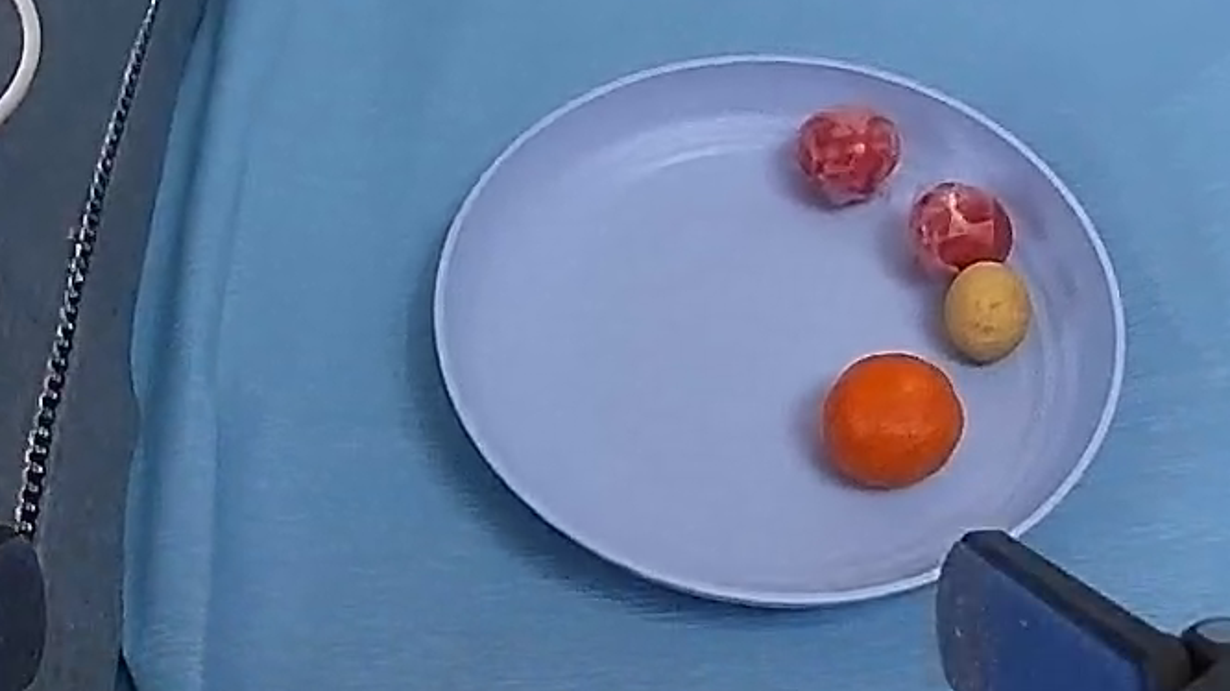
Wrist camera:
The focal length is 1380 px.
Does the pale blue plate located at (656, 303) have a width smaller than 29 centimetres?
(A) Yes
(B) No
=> A
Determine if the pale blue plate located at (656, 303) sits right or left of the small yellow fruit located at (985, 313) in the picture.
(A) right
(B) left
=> B
